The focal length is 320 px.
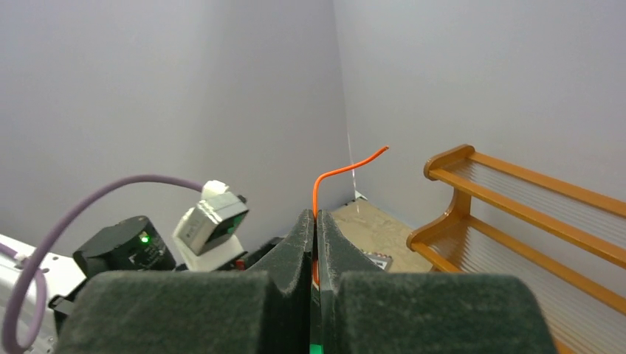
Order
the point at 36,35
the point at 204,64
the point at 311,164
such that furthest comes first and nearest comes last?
the point at 311,164, the point at 204,64, the point at 36,35

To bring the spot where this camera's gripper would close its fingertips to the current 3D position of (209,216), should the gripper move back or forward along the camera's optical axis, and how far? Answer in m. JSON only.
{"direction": "forward", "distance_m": 0.083}

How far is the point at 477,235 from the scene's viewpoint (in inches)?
23.96

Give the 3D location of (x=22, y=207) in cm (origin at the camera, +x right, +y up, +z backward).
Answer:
(-58.0, -5.0, -62.0)

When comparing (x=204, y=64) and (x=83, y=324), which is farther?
(x=204, y=64)

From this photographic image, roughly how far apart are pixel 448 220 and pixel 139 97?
66.9 cm

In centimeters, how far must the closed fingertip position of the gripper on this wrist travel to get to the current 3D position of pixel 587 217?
43.3

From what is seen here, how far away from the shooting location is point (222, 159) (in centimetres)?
80.2

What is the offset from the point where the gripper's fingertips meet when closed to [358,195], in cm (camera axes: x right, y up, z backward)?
(13.1, -2.7, -90.9)

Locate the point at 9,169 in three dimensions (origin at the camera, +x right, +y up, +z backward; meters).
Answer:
(-0.577, 0.024, -0.592)

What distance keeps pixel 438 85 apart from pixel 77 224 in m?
0.803

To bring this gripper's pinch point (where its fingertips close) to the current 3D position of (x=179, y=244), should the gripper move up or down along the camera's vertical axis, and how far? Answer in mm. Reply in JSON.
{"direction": "down", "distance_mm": 35}

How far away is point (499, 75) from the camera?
20.25 inches

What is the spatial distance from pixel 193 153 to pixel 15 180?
1.073 feet

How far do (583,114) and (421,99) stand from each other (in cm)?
29.6

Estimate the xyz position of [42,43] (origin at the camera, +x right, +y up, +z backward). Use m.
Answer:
(-0.489, 0.246, -0.561)

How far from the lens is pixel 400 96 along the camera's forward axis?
2.390 feet

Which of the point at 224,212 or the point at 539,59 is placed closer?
the point at 224,212

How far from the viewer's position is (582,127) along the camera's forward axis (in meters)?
0.443

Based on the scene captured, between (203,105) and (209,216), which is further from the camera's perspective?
(203,105)

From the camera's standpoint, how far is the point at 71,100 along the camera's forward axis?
0.607 m

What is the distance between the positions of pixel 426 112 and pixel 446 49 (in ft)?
0.443

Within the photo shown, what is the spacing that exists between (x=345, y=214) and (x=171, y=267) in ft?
2.313

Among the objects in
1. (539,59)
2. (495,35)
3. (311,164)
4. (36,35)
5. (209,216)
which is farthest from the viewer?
(311,164)

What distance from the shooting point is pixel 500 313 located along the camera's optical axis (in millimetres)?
32

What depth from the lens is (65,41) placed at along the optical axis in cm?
57.5

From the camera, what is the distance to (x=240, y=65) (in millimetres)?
749
